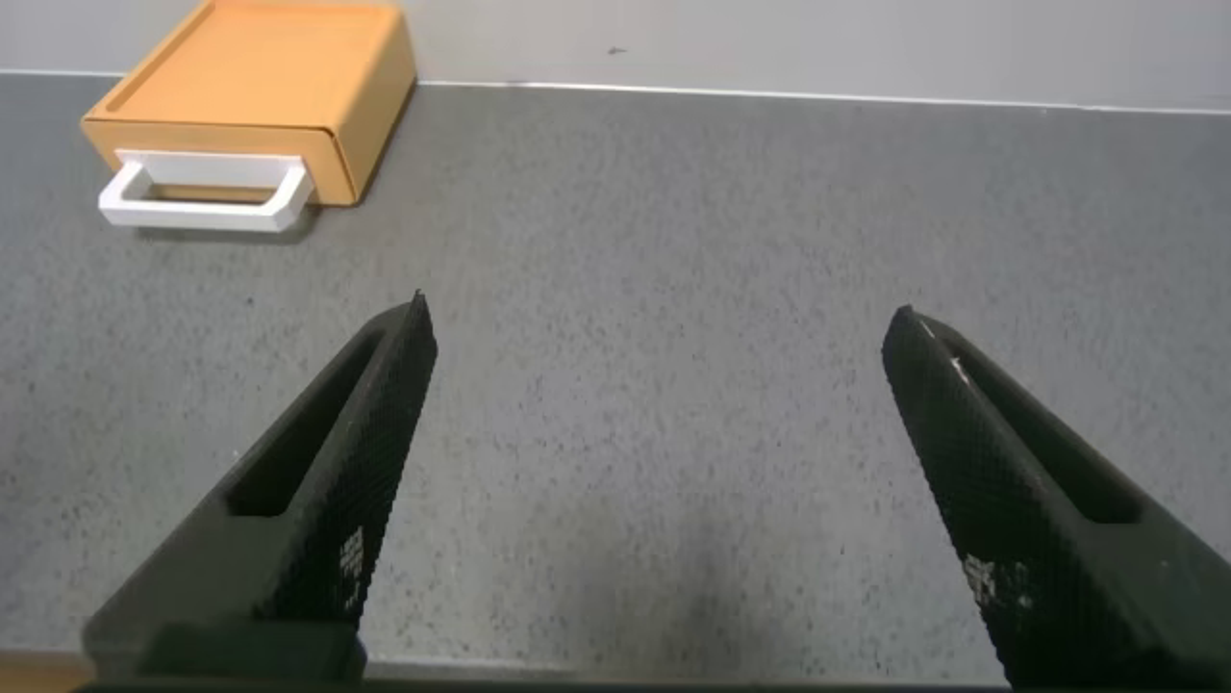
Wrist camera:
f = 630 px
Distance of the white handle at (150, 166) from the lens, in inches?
19.5in.
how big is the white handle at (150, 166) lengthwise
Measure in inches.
6.0in.
